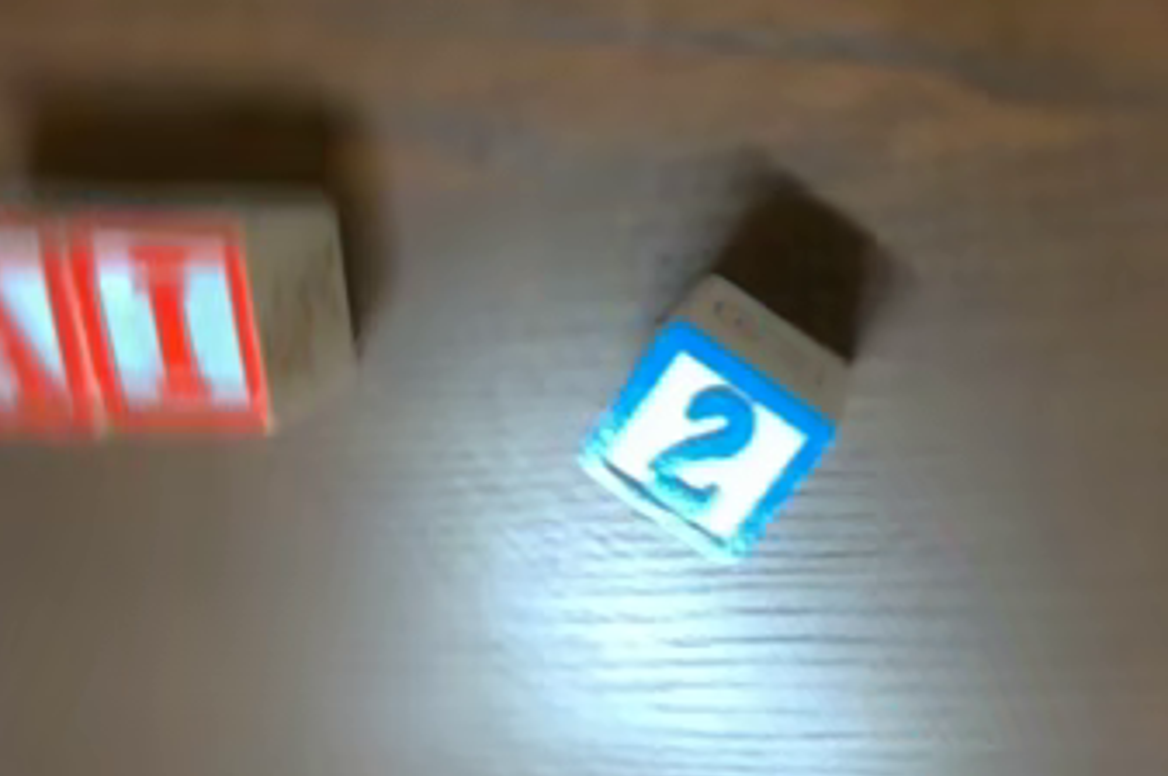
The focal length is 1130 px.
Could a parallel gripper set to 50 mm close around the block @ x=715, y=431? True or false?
true
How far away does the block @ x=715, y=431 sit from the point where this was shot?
~16.4 cm
